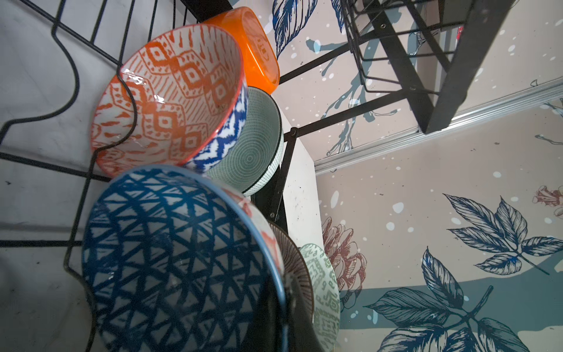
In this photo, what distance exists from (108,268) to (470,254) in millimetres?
687

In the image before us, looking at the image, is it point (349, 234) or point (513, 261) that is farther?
point (349, 234)

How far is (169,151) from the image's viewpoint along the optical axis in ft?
0.55

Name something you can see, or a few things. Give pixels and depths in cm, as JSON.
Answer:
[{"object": "red-patterned bowl", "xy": [170, 91], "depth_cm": 17.6}, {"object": "blue-patterned bowl", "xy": [170, 262], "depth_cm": 12.7}]

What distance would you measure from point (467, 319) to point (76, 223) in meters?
0.69

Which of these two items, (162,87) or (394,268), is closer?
(162,87)

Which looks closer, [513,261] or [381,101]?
[381,101]

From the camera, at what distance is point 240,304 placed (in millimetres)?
116

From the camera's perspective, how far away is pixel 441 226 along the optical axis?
1.763ft

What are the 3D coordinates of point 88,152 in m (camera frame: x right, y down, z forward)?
(-0.138, -0.014, 0.142)

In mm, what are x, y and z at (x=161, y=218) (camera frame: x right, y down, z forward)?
(-72, 26, 120)

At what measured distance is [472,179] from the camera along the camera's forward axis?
1.804 feet

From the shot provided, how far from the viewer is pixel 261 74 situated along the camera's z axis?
21.6 cm

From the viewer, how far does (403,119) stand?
2.155 feet

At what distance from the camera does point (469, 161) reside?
0.57 metres

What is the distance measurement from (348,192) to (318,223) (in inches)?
7.35

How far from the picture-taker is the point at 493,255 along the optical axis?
463 mm

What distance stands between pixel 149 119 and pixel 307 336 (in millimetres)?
187
